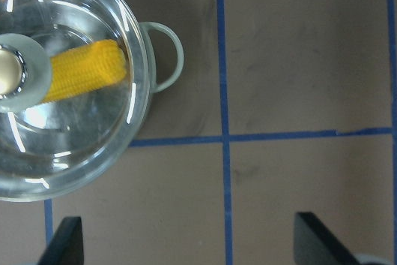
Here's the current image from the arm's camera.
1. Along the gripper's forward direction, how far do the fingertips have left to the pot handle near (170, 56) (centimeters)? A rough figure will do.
30
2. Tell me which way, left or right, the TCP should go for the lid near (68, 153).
left
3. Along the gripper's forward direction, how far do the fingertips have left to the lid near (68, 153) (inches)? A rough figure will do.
10
